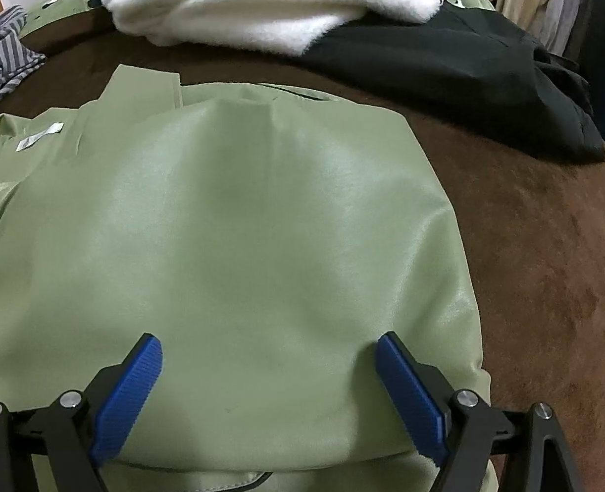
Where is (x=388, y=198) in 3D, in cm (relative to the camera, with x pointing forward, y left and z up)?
(13.2, -3.9, 2.1)

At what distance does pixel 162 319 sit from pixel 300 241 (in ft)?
0.203

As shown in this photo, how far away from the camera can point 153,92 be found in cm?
18.7

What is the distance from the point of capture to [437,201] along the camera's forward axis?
0.135 meters

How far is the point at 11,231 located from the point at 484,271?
0.866 ft

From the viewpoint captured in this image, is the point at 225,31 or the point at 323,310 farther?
the point at 225,31

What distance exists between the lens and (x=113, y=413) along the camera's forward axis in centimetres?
6.0

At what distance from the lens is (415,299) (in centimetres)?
11.4

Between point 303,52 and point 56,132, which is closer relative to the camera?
point 56,132

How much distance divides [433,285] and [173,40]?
387 millimetres

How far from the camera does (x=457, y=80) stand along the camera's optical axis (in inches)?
8.10

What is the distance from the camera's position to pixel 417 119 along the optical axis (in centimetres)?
22.4

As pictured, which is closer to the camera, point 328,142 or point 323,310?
point 323,310

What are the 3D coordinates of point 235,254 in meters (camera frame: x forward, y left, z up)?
(0.118, 0.027, -0.003)

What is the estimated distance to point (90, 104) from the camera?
22.4 cm

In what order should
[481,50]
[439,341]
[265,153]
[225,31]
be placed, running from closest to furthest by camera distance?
[439,341] < [265,153] < [481,50] < [225,31]

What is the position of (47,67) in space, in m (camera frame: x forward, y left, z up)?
(0.314, 0.426, 0.319)

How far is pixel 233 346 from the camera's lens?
10.3cm

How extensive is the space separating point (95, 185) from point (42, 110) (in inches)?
10.96

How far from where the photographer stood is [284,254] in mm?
119

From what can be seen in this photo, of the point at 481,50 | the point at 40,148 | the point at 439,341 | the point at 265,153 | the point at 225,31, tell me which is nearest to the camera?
the point at 439,341

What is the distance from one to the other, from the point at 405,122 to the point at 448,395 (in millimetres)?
174

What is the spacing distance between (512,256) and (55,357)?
0.244 m
